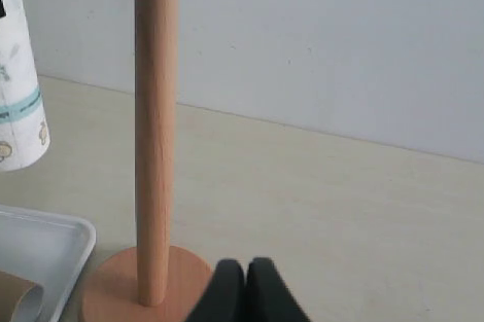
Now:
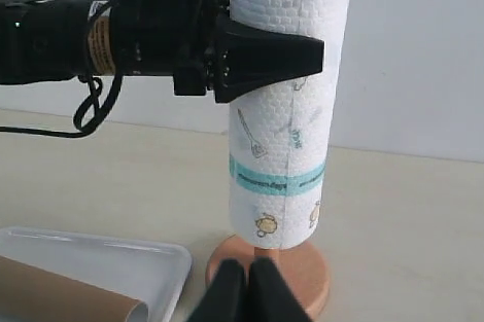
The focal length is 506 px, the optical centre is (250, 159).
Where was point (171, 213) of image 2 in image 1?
[73, 182]
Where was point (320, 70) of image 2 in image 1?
moved
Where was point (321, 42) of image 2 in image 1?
moved
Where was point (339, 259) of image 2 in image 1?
[250, 239]
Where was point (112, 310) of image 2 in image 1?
[1, 293]
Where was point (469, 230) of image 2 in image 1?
[373, 214]
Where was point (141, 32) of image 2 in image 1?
moved
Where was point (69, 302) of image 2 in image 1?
out of view
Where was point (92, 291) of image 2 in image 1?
out of view
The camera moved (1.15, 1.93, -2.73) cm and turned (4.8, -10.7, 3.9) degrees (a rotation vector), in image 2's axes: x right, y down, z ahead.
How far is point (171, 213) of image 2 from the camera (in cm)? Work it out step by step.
Match in image 1: (73, 182)
Lens distortion: small
Corrected for the turn = (73, 182) rotated by (-4.8, 10.7, -3.9) degrees = (176, 231)
Disparity in y = 231 − 213 = 18 px
Pixels from centre = 231 − 159 = 72 px
Depth = (focal length × move down − pixels from centre × move ahead) / disparity = (506 × 1.93 − 72 × (-2.73)) / 18 = (976.58 − (-196.56)) / 18 = 1173.14 / 18 = 65.2 cm
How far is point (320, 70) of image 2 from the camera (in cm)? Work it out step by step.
Match in image 1: it moved, so can't triangulate
Depth by eye ≈ 31.7 cm
